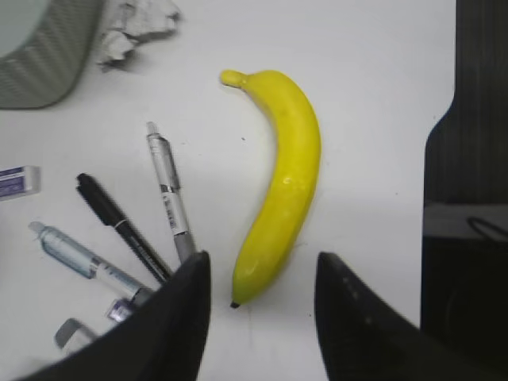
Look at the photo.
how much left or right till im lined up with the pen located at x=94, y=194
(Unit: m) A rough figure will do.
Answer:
0.12m left.
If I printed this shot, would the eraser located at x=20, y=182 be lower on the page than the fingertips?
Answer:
No.
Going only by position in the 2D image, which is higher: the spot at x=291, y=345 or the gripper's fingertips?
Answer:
The gripper's fingertips.
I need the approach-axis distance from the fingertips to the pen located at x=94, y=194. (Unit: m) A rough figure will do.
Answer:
Approximately 0.17m.
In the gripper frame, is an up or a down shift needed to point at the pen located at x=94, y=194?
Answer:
Down.
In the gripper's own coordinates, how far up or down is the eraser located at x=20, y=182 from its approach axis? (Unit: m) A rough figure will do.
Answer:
0.03m down.
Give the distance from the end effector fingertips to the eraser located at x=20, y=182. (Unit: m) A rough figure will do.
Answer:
Approximately 0.25m.
